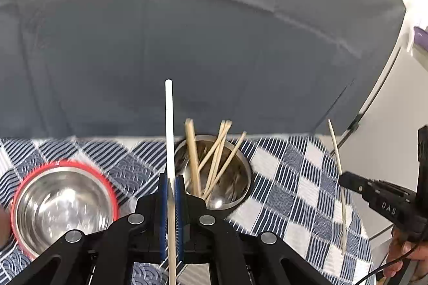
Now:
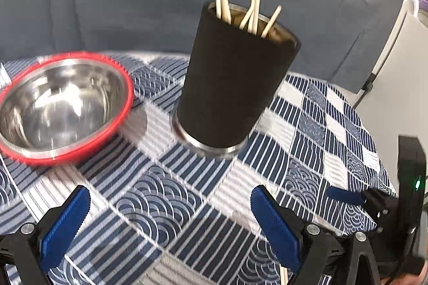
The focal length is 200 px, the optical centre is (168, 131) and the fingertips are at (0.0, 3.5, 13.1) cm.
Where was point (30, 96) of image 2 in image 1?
[36, 199]
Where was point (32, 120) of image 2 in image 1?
[42, 219]
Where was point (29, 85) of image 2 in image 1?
[34, 189]
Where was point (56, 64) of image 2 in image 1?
[52, 171]
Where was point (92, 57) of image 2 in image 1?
[79, 166]
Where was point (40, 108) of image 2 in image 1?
[46, 208]
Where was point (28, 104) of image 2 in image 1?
[36, 206]
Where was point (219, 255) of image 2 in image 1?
out of view
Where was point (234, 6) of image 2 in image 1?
[202, 136]
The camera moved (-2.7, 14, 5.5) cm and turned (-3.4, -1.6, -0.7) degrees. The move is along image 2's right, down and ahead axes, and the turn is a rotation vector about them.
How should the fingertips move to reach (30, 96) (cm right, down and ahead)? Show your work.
Same point in image 1: (36, 199)
Lens distortion: too large to triangulate
Depth ~ 21.7 cm
Right of the camera ~ -18.5 cm
Down from the camera ~ -4.7 cm
From the fingertips = (right, down, depth) - fingertips = (-18.5, -4.7, 21.7) - (0.0, 3.5, 13.1) = (-18.5, -8.2, 8.6) cm
Between the fingers? no
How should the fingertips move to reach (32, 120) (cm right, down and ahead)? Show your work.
Same point in image 1: (42, 219)
Lens distortion: too large to triangulate
Depth ~ 21.3 cm
Right of the camera ~ -17.5 cm
Down from the camera ~ -1.4 cm
From the fingertips = (right, down, depth) - fingertips = (-17.5, -1.4, 21.3) - (0.0, 3.5, 13.1) = (-17.5, -4.9, 8.2) cm
Between the fingers? no
